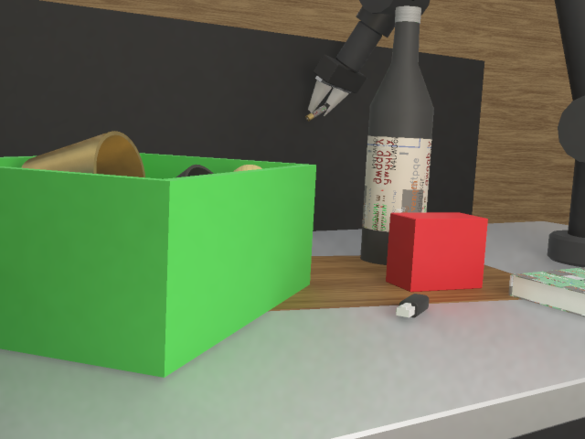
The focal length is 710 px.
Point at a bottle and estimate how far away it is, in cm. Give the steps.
Position in the image: (397, 141)
Edge pixels: (369, 133), (431, 137)
Size in pixels = sqrt((431 - 369)**2 + (137 - 133)**2) = 62 px
Actual size ~ 7.2 cm
Distance from the camera = focal length * actual size / size in pixels = 710 * 7.2 / 62 = 82.5 cm
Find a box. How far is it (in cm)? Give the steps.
Position in the image: (436, 251)
Edge pixels: (388, 252), (484, 252)
Size in pixels = 484 - 388 = 96 px
Actual size ~ 9.9 cm
Distance from the camera = focal length * actual size / size in pixels = 710 * 9.9 / 96 = 73.2 cm
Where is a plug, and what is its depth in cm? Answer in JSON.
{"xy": [412, 305], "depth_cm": 61.1}
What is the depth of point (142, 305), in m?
0.43
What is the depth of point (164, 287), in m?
0.43
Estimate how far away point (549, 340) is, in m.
0.56
